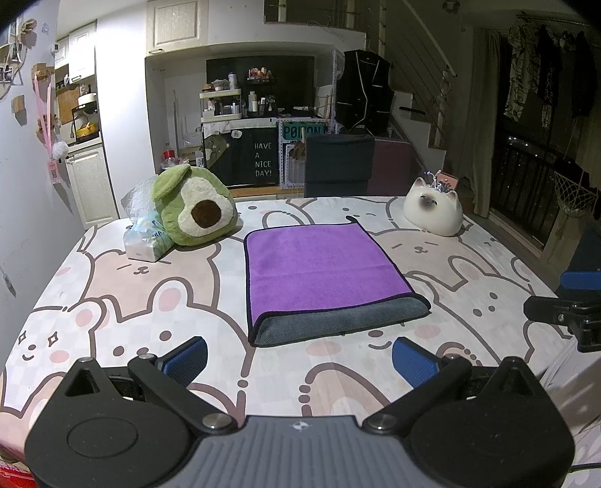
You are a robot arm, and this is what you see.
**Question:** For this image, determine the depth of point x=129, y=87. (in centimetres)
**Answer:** 148.1 cm.

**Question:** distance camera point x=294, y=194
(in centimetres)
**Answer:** 230.3 cm.

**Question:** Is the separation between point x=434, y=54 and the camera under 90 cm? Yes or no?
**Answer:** No.

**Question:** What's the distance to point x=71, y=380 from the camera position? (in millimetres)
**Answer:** 67 mm.

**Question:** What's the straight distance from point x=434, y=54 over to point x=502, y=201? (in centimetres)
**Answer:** 174.9 cm.

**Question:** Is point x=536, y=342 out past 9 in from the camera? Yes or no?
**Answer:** Yes.

